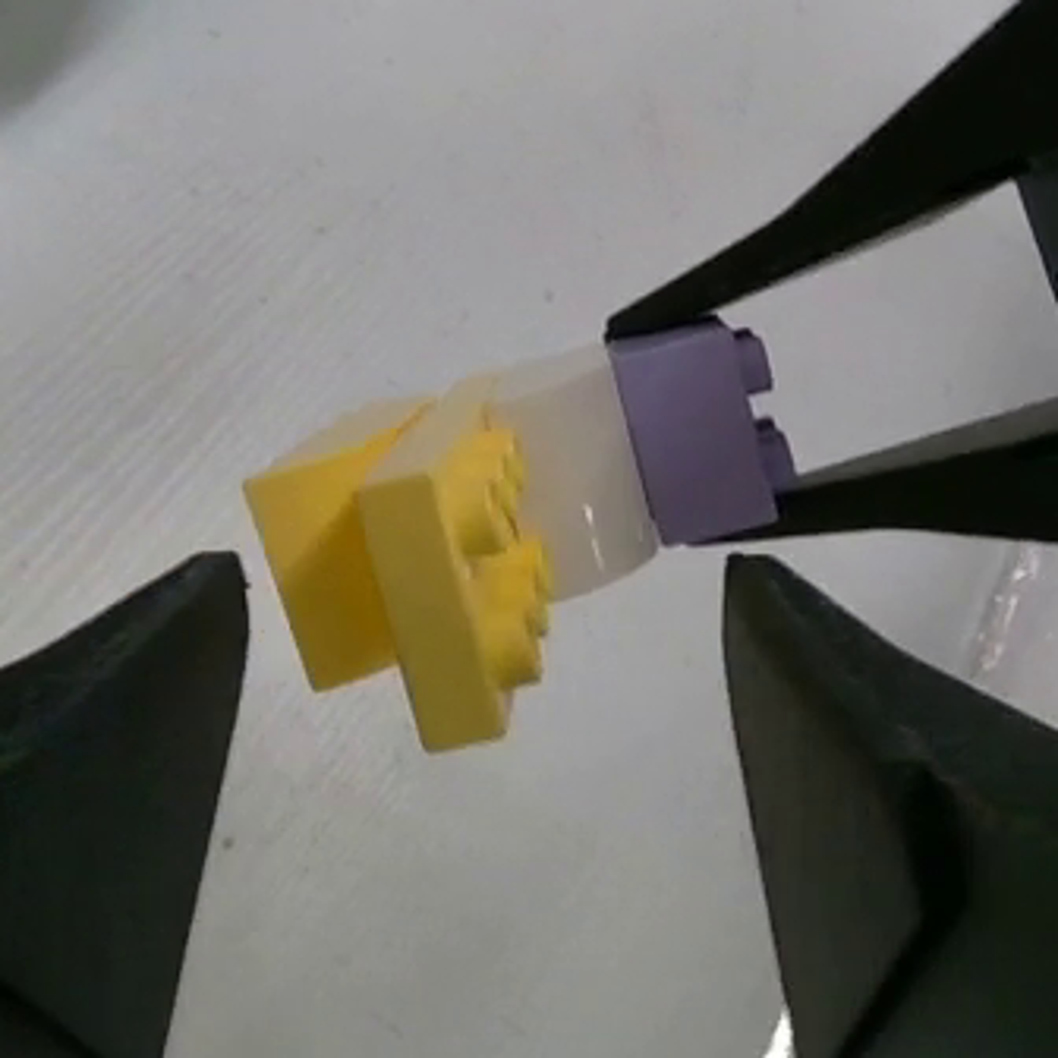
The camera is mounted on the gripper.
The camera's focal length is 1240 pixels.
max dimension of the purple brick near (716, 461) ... 33 millimeters
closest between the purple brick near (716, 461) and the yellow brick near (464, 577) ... the yellow brick
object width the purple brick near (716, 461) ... 20 millimeters
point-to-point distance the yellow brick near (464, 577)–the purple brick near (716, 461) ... 68 millimeters
